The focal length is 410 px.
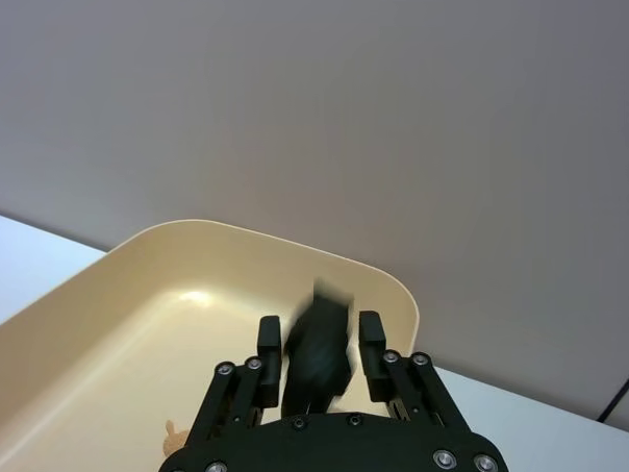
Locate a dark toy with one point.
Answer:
[320,346]

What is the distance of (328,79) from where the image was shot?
252 millimetres

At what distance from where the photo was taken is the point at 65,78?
1.109ft

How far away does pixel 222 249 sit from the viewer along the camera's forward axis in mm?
368

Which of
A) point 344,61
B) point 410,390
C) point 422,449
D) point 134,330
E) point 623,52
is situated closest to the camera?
point 422,449

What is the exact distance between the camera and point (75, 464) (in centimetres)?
26.7

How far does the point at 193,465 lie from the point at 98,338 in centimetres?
26.3

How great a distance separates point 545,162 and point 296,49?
158mm

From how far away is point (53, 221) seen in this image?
0.47 metres

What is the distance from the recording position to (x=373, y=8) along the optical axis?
0.22 meters

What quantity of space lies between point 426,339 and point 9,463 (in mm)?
309

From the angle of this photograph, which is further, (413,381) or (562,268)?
(562,268)

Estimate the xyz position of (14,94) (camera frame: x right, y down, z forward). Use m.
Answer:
(-0.277, -0.131, 0.374)

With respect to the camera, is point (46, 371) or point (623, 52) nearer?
point (623, 52)

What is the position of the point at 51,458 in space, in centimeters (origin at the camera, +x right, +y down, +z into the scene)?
(-17.6, 14.9, 26.8)

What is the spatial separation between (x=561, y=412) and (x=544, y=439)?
0.103 feet

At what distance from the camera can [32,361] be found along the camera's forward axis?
0.917 ft

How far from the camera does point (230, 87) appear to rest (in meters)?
0.28
